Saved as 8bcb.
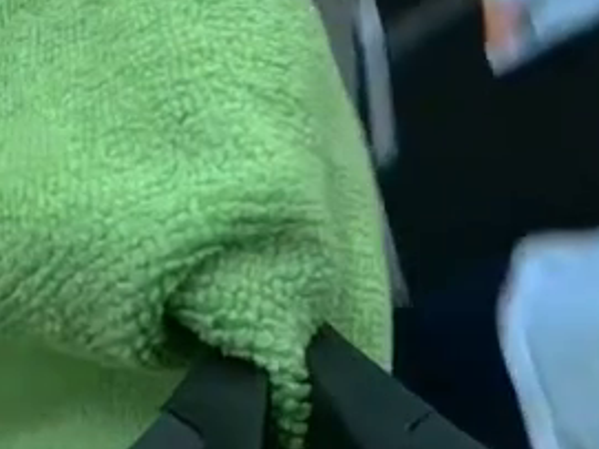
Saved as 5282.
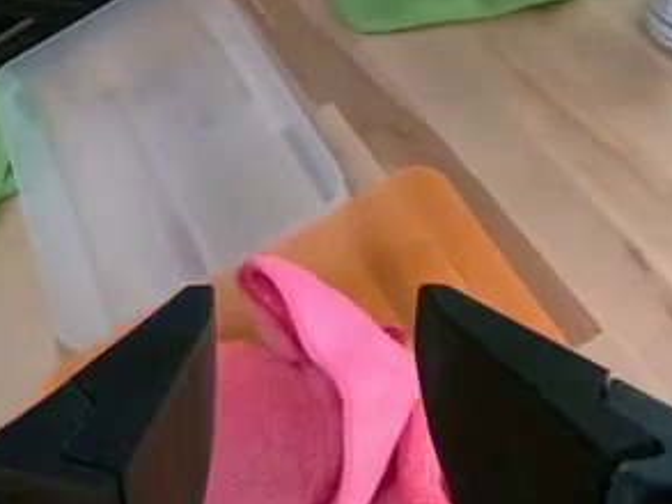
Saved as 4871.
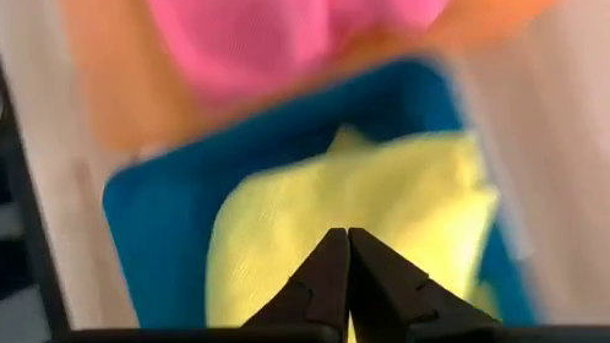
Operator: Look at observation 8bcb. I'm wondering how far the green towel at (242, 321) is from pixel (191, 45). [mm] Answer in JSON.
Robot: {"value_mm": 47}
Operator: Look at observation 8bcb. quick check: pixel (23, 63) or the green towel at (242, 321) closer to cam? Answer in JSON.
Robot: {"value": "green towel at (242, 321)"}
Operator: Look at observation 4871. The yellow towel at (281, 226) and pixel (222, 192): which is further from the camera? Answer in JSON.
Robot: {"value": "pixel (222, 192)"}
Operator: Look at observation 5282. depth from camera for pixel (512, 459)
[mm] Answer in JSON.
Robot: {"value_mm": 79}
